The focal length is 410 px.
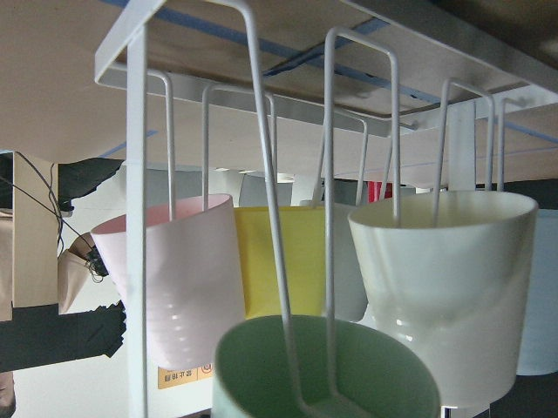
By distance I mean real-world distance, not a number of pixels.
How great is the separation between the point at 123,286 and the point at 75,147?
0.311 metres

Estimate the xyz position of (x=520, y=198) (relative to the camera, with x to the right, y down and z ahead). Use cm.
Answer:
(10.8, -0.6, 18.2)

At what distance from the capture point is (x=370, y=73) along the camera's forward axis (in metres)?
0.231

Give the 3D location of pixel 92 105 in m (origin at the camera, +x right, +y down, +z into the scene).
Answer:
(-0.134, -0.076, 0.292)

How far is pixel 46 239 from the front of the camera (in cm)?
103.3

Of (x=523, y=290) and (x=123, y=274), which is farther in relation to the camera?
(x=123, y=274)

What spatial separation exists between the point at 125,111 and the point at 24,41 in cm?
12.1

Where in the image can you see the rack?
(135, 218)

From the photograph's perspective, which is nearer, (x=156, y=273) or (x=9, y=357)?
(x=156, y=273)

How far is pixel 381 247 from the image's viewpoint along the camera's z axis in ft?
0.537

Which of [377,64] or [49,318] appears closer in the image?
[377,64]

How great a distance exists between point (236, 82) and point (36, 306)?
1.017m

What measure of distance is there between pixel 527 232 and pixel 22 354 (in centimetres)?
115.7

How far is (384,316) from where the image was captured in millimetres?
177

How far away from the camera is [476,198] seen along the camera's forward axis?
20.4cm

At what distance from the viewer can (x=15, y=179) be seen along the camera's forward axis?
0.998 metres

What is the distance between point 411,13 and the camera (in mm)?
145

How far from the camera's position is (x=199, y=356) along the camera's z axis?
0.209m
